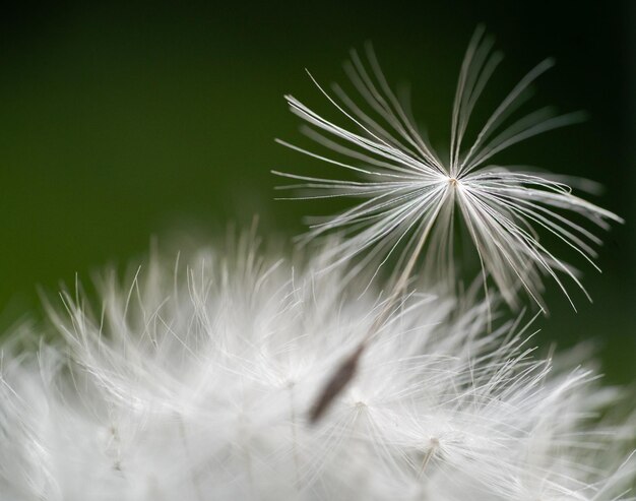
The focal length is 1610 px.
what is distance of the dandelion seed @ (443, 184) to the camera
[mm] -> Roughly 54 millimetres.
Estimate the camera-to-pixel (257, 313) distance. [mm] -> Roughly 58 millimetres.
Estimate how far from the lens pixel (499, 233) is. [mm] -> Roughly 53 millimetres.
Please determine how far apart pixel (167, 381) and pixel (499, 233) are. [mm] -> Roughly 12 millimetres.
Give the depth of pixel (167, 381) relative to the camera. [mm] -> Roughly 55 millimetres.
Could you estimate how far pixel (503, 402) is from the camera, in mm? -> Roughly 56 millimetres.
